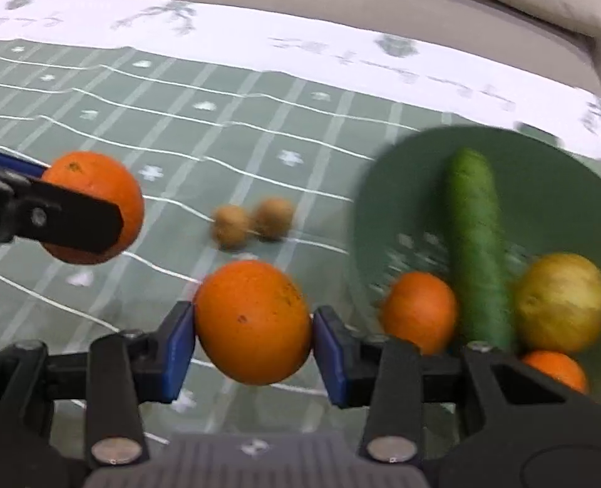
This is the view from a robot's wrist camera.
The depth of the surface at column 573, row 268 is 23 cm.
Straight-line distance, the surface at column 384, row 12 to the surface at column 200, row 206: 41 cm.
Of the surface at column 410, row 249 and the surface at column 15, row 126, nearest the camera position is the surface at column 410, row 249.
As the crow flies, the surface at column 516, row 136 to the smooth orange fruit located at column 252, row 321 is 23 cm.
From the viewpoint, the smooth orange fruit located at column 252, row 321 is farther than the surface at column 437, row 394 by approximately 4 cm.
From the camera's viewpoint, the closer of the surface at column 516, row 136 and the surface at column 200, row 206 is the surface at column 516, row 136.
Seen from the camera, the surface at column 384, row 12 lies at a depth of 56 cm.
